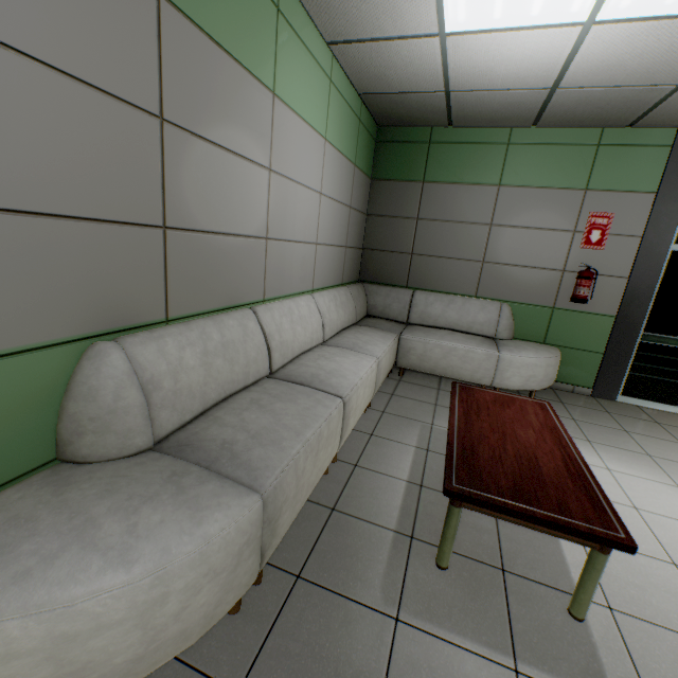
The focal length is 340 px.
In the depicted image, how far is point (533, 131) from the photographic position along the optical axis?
14.0 ft

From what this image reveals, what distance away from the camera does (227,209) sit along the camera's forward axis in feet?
7.16

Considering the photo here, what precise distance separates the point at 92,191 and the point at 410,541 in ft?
7.76

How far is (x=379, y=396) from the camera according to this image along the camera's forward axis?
12.8ft

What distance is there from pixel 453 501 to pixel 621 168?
463 cm

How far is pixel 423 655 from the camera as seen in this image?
4.67 ft

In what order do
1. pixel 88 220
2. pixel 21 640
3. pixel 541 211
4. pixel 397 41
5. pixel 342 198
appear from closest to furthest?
pixel 21 640 → pixel 88 220 → pixel 397 41 → pixel 342 198 → pixel 541 211

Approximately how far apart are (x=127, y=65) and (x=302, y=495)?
216 centimetres

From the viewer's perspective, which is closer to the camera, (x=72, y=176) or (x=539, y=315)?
(x=72, y=176)

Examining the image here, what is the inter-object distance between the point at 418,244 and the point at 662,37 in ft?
9.55

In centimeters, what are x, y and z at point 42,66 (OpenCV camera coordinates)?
(-102, -94, 117)

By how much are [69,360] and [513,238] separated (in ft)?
16.1

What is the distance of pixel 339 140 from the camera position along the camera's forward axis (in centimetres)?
366

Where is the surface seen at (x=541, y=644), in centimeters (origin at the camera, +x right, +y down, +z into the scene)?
(91, 136, 151)

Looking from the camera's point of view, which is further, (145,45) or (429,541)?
(429,541)

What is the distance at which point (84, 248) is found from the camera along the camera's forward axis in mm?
1406

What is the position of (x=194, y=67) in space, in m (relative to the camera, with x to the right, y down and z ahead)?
(-0.75, -1.40, 1.75)

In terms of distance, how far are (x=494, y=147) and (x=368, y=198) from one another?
1.76 meters

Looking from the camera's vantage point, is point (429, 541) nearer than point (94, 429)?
No

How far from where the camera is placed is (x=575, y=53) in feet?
8.98

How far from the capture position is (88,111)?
1326 mm

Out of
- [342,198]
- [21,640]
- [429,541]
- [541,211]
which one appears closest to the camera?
[21,640]

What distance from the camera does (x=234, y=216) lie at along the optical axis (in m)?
2.27
